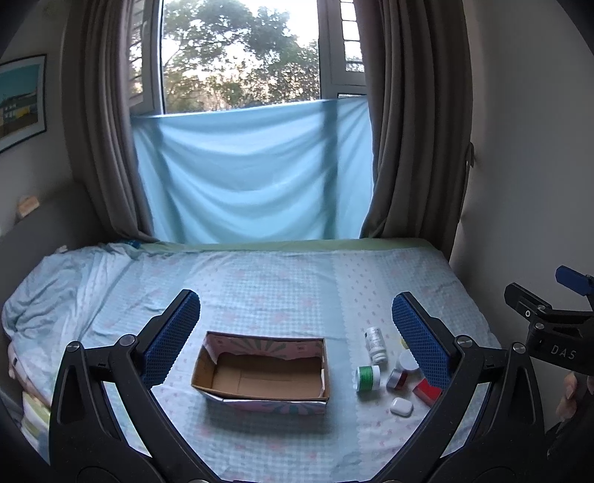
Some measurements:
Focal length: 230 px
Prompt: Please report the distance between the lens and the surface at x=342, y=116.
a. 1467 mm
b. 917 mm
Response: b. 917 mm

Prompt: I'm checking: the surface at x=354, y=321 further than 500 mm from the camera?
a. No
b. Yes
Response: b. Yes

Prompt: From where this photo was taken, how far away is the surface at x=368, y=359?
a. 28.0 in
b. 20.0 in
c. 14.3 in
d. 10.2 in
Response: b. 20.0 in

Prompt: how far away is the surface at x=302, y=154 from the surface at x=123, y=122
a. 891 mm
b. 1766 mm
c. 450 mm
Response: a. 891 mm

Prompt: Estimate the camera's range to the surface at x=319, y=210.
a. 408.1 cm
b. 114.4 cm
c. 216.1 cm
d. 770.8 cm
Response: b. 114.4 cm

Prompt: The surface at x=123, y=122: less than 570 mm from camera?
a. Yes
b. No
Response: b. No

